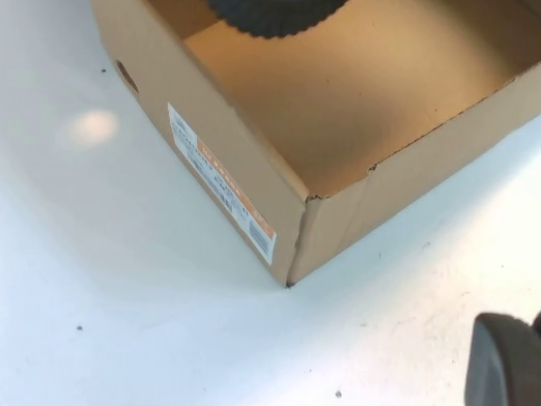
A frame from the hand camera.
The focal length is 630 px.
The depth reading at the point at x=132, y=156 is 43.1 centimeters.
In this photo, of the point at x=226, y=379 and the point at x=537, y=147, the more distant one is the point at x=537, y=147.
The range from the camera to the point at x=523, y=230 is 43.1 centimeters.
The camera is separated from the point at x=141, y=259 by 39.7 centimeters.
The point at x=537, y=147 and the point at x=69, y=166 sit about 33.3 centimeters from each other.
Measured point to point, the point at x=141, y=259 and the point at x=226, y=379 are 9.3 centimeters apart.
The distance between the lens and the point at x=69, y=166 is 42.4 centimeters.
